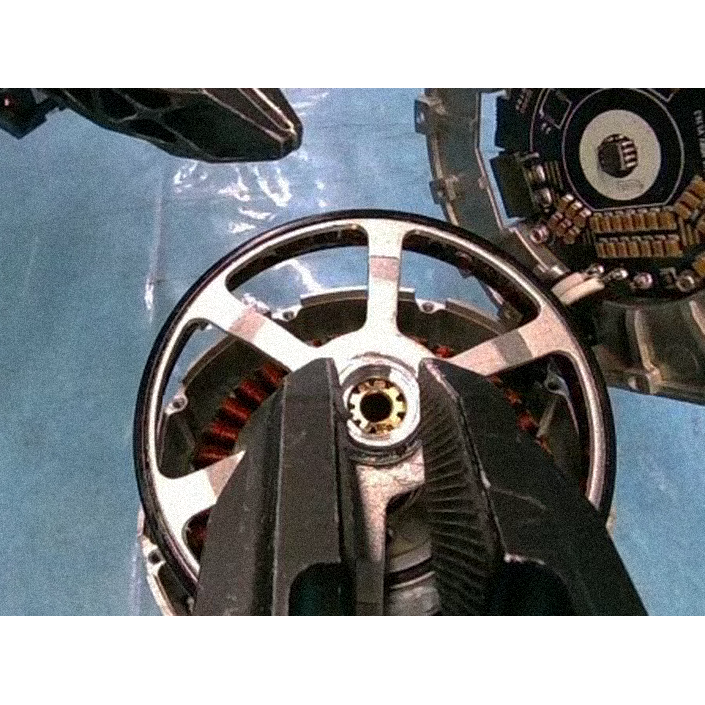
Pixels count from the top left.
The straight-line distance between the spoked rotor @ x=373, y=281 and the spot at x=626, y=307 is 49 mm.
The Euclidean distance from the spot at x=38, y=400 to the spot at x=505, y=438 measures 147 mm.
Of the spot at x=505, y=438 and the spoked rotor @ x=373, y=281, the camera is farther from the spoked rotor @ x=373, y=281.
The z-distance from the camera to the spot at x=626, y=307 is 120 mm.
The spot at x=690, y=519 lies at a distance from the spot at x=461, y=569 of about 112 mm.
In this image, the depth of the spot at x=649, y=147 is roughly 108 mm.
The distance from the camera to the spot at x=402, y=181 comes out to 222 mm.
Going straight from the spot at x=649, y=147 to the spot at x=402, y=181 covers 122 mm.
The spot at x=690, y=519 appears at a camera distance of 157 mm.
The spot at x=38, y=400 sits 174 mm from the camera.
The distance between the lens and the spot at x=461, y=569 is 71 mm.
